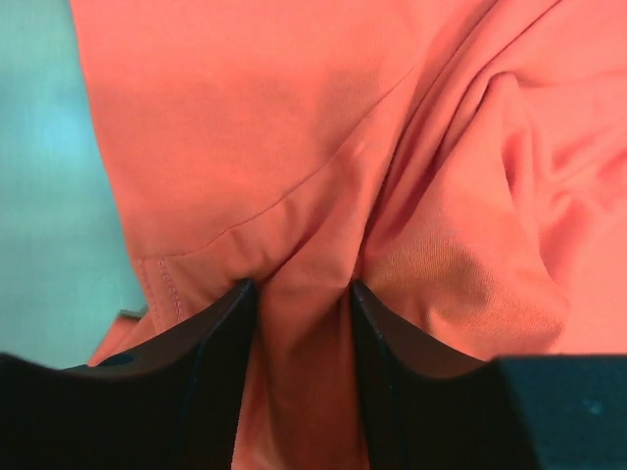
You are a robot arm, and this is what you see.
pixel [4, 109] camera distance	0.118 meters.
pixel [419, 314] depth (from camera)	0.141 meters.
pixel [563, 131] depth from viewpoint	0.151 meters.
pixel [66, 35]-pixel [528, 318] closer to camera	Pixel [66, 35].
